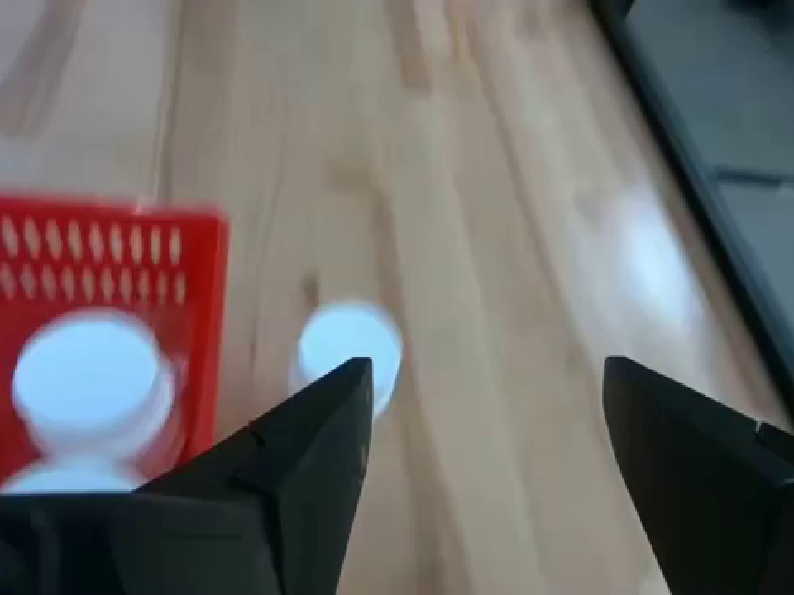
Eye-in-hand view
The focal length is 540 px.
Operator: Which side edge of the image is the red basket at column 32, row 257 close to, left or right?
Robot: Left
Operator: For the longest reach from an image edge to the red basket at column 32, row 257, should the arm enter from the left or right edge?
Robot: Right
